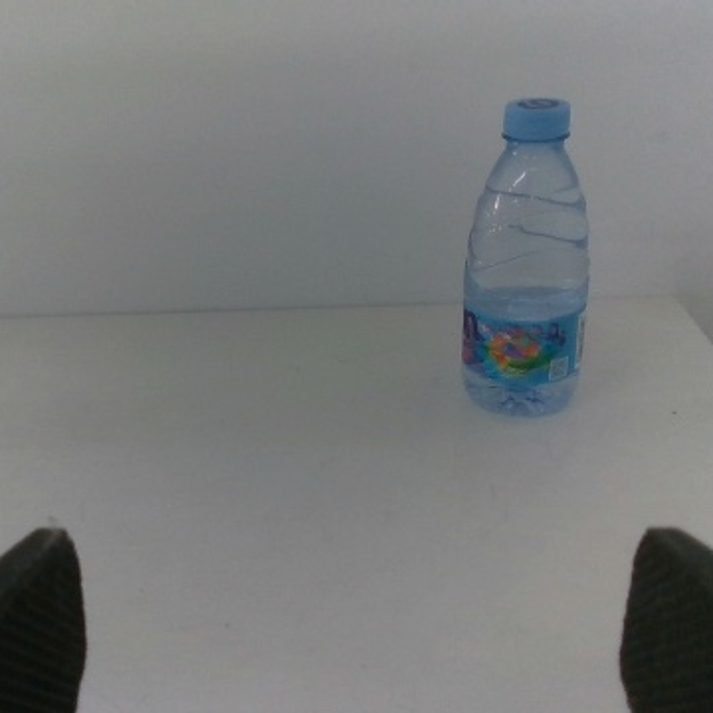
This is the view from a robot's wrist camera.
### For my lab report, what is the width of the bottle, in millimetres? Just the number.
60

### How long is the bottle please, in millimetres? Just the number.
167

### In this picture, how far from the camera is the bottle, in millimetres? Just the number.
450

